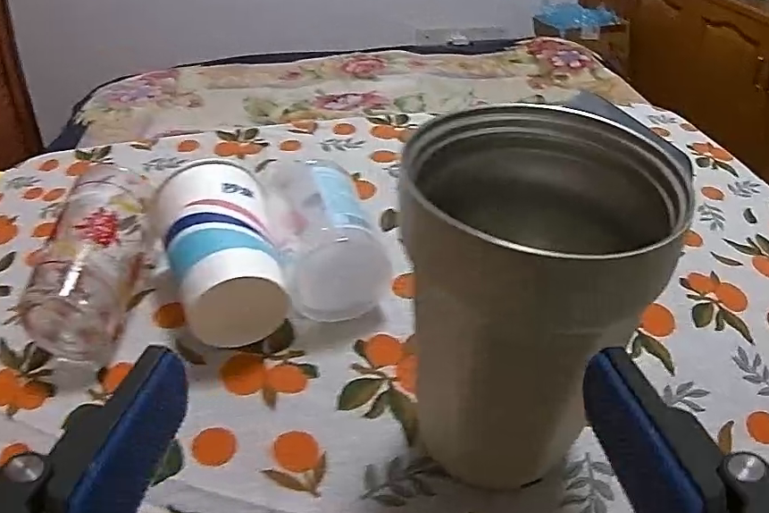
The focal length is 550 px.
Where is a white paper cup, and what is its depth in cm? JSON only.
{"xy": [211, 212], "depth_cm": 26.9}
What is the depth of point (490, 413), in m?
0.17
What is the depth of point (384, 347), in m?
0.27
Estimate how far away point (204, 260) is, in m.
0.25
